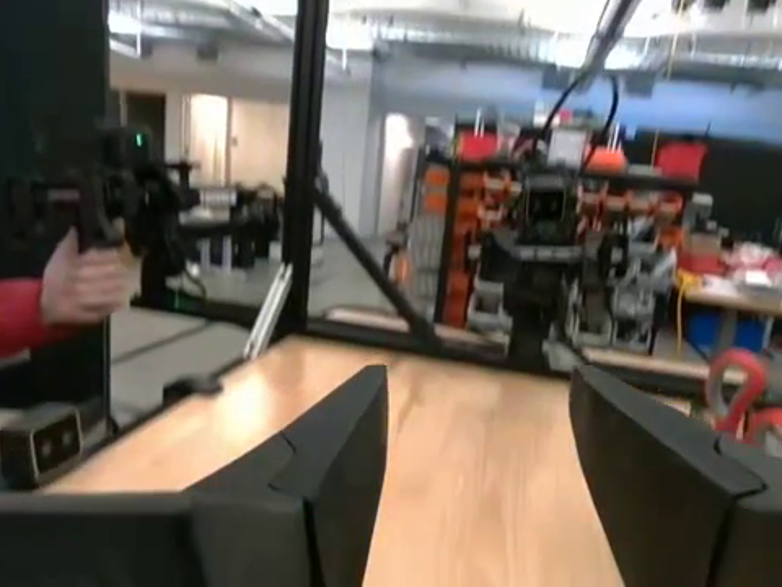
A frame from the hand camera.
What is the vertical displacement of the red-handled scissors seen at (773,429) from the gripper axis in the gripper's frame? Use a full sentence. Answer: The tool-frame vertical offset from the gripper line to the red-handled scissors seen at (773,429) comes out to 0.139 m down.
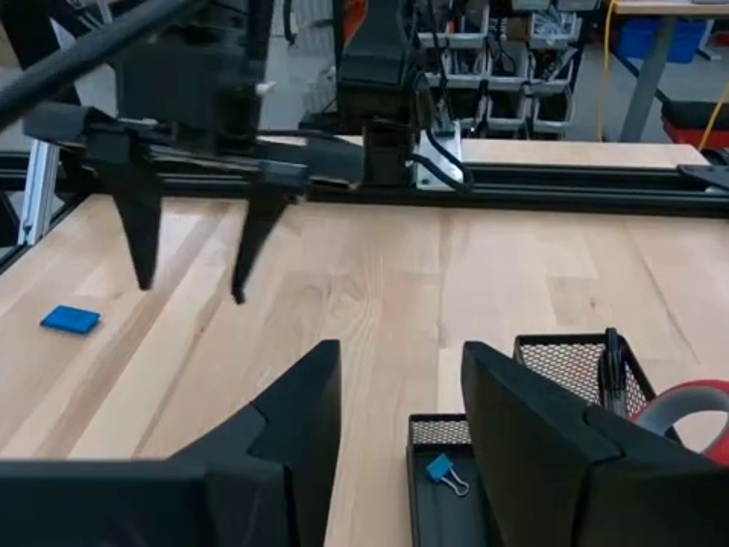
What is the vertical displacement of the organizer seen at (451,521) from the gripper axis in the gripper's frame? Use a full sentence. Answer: The tool-frame vertical offset from the gripper line to the organizer seen at (451,521) comes out to 0.166 m down.
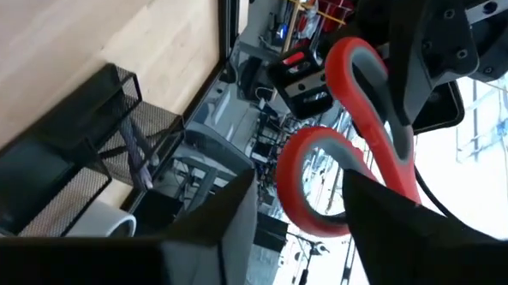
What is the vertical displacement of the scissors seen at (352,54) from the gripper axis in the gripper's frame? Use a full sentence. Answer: The tool-frame vertical offset from the gripper line to the scissors seen at (352,54) comes out to 0.045 m up.
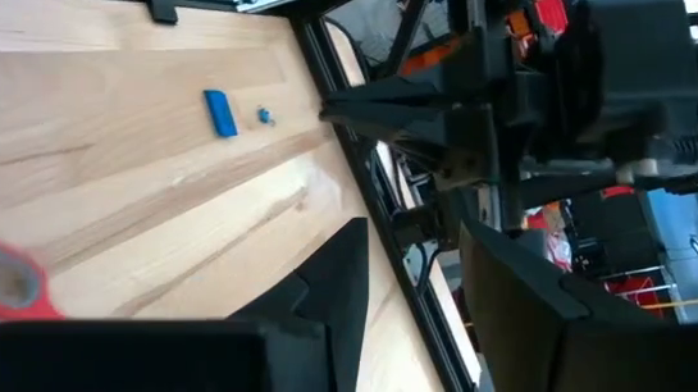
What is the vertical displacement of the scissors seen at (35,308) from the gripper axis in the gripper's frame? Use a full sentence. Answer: The tool-frame vertical offset from the gripper line to the scissors seen at (35,308) comes out to 0.101 m down.
